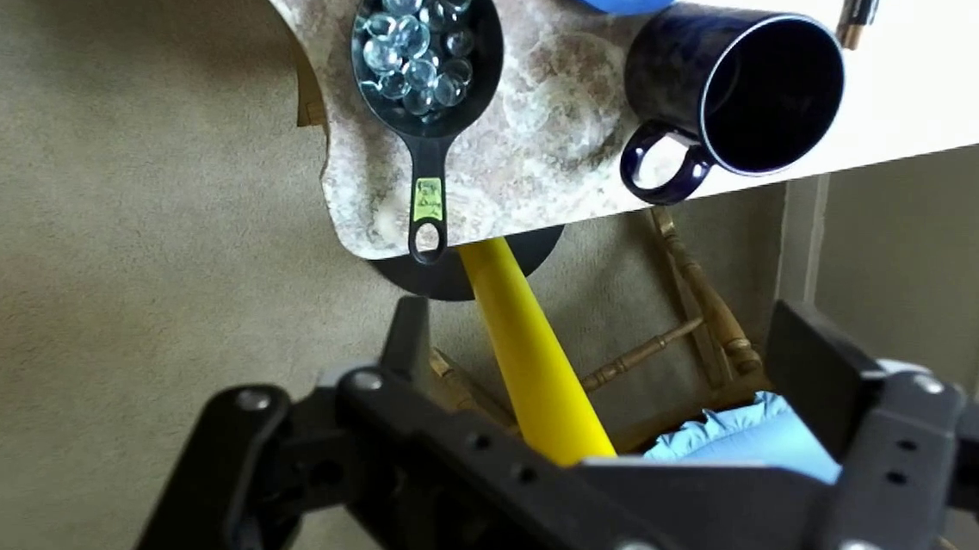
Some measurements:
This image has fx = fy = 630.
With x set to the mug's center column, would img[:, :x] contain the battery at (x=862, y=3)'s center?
no
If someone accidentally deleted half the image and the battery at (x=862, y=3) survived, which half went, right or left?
left
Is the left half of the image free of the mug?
yes
